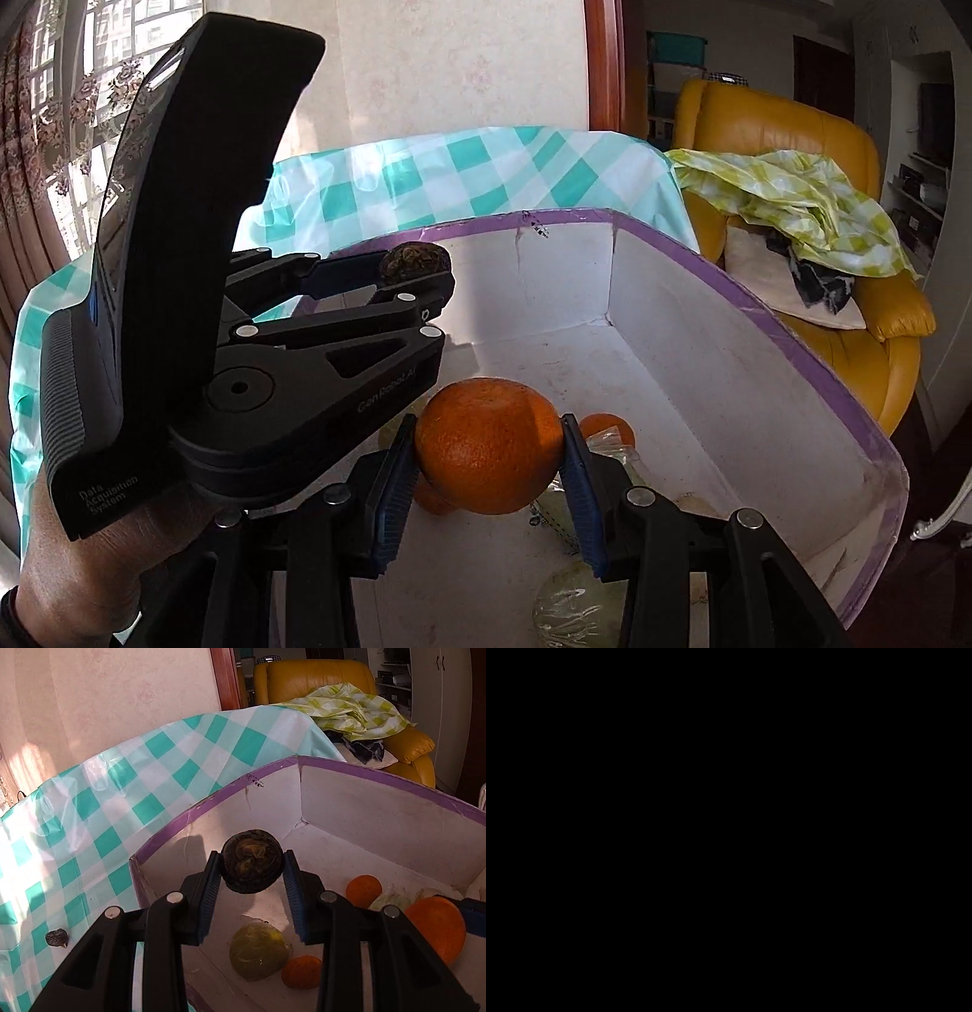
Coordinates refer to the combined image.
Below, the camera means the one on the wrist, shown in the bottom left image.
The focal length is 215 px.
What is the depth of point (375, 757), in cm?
83.8
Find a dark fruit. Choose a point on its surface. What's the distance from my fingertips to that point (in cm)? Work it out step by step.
Where the fingertips would meet: pixel (252, 860), depth ≈ 13.1 cm
Dark fruit: pixel (252, 861), depth ≈ 10.7 cm
Forward = object depth - fingertip depth = 10.7 - 13.1 = -2.4 cm
Right of the fingertips ≈ 0.0 cm
Down from the fingertips ≈ -0.5 cm
Total distance = √(forward² + right² + down²) = √((-2.4)² + 0.0² + (-0.5)²) = 2.5 cm
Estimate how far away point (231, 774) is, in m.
0.366
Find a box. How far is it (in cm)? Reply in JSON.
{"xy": [386, 781], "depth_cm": 20.9}
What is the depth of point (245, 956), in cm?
15.9
